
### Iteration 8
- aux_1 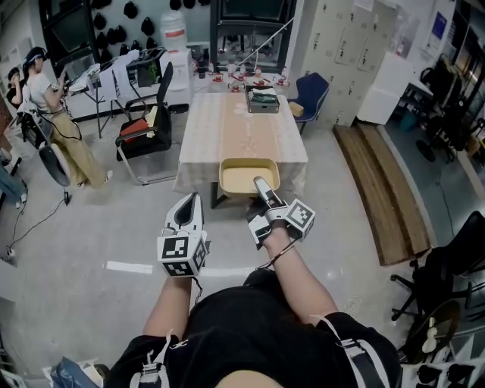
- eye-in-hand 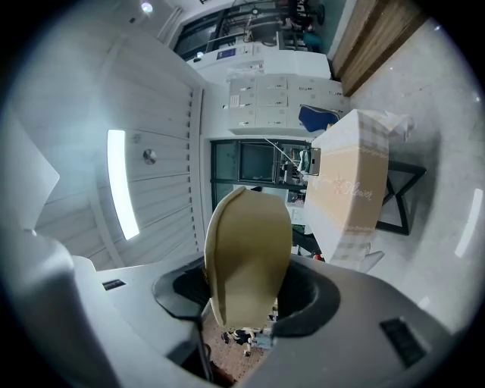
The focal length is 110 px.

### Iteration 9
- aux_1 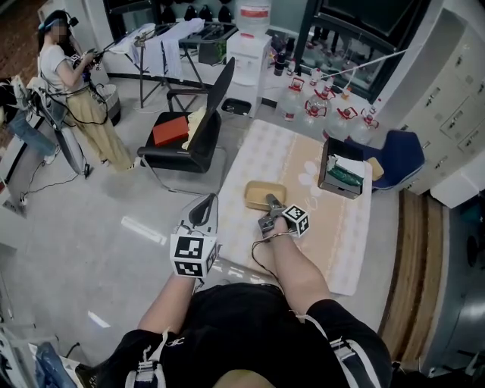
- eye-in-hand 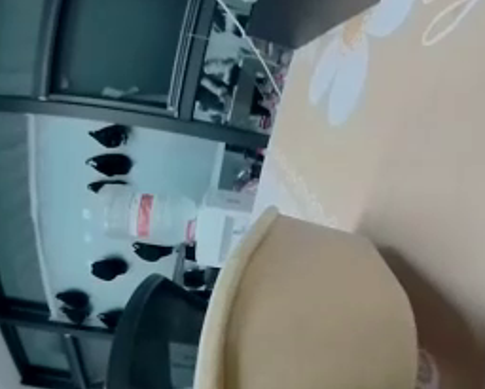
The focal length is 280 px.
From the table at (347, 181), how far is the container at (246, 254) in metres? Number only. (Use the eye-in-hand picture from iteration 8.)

0.69

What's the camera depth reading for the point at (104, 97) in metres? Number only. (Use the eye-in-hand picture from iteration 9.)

2.11

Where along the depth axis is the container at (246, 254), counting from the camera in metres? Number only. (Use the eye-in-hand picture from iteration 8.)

0.08

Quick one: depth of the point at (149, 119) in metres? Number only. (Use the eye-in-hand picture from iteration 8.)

1.59

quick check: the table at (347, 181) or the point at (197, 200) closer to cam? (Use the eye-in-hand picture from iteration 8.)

table at (347, 181)

